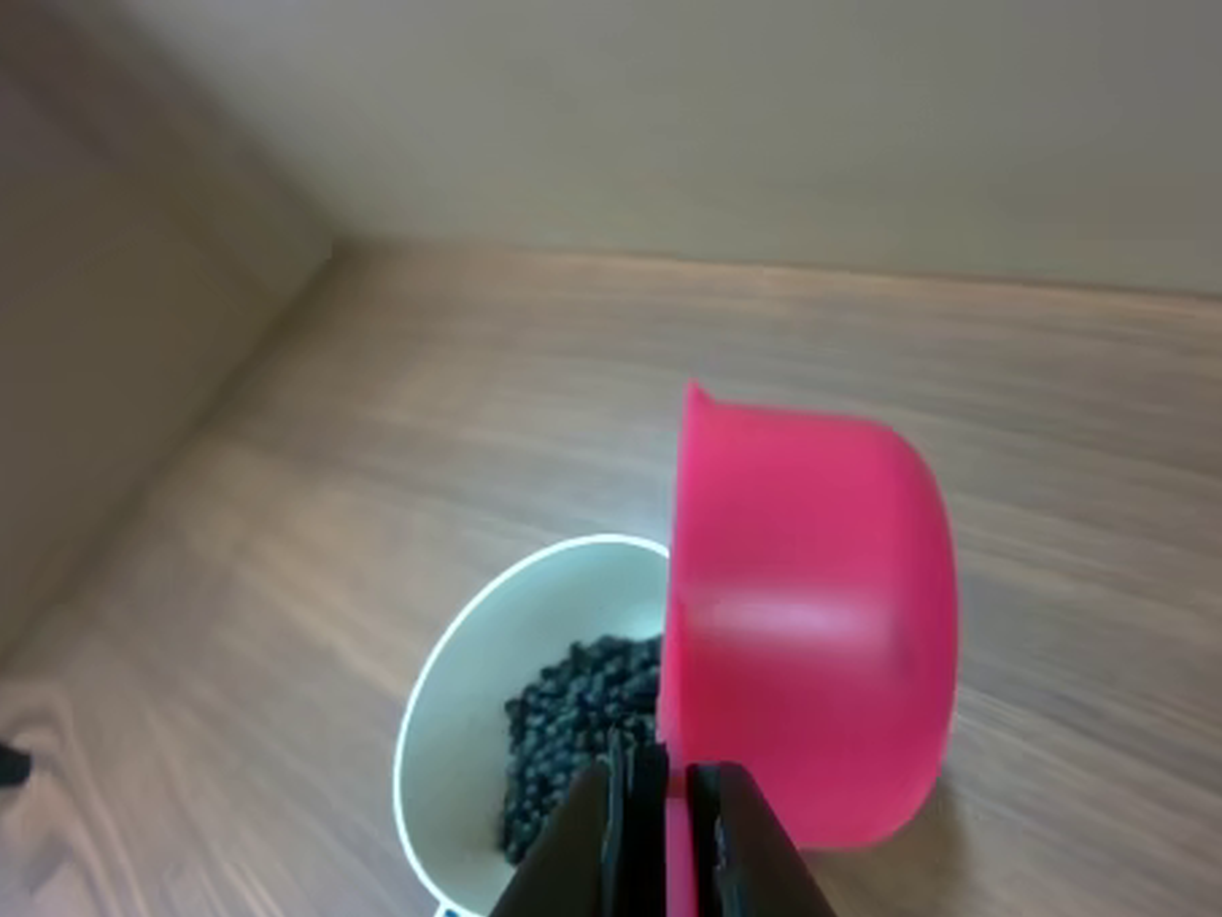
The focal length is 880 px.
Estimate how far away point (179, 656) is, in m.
0.725
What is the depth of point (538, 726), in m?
0.418
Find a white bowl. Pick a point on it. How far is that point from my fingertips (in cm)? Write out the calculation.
Where the fingertips would meet: at (666, 804), depth ≈ 9.5 cm
White bowl: at (584, 592), depth ≈ 43.1 cm
Ahead = object depth − fingertip depth = 43.1 − 9.5 = 33.6 cm
Right of the fingertips ≈ -4.1 cm
Down from the fingertips ≈ 1.8 cm
Total distance = √(ahead² + right² + down²) = √(33.6² + (-4.1)² + 1.8²) = 33.9 cm
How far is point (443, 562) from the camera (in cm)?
61.9
